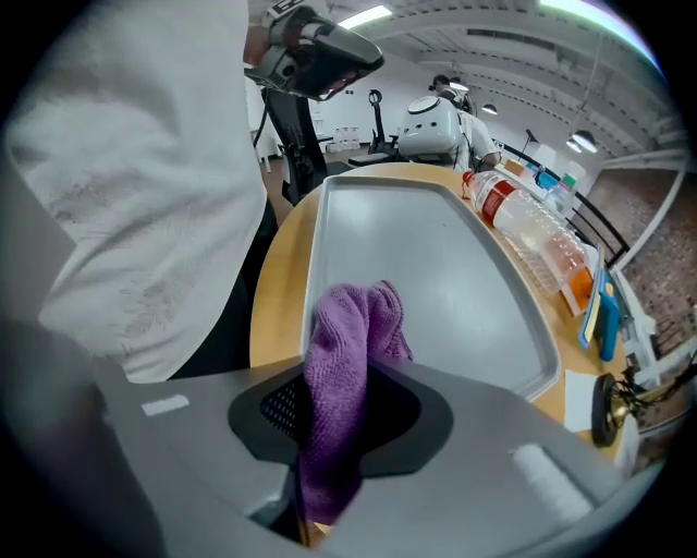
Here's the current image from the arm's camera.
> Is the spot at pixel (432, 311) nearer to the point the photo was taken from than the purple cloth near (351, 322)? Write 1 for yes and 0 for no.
0
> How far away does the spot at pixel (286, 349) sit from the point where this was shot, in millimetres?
It's about 133 mm away.
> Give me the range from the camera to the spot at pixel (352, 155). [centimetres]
It's 307.4 cm away.
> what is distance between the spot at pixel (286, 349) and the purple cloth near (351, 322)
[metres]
Best guess: 0.075 m.
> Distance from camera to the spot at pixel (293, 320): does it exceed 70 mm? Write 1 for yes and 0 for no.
1
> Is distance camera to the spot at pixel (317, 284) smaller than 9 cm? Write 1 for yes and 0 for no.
0
